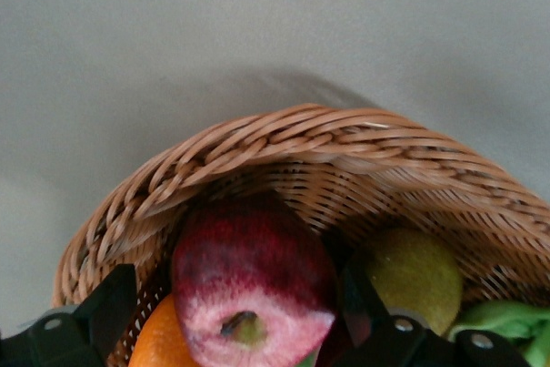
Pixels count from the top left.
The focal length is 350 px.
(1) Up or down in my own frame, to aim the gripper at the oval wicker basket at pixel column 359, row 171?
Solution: Up.
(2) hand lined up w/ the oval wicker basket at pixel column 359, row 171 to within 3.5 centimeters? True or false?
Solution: False.
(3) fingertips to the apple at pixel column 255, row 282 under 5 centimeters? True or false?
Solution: True.
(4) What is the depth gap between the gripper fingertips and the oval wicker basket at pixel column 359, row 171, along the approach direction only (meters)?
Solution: 0.027 meters.
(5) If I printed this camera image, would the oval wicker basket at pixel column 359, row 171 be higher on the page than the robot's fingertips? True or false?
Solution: True.
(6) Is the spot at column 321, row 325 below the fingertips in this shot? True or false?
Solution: True.
